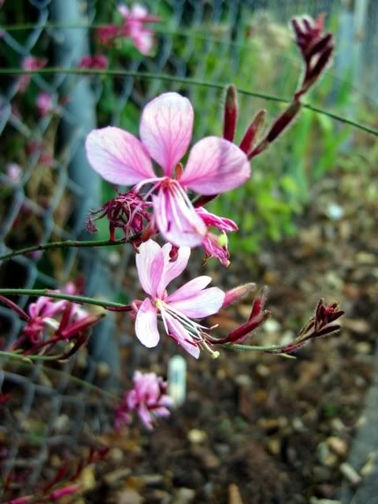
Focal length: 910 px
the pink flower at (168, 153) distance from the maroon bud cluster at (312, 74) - 3.2 cm
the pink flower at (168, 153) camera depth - 17.8 cm
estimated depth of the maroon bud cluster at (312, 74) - 16.8 cm
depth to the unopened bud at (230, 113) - 17.6 cm
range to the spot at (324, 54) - 16.6 cm
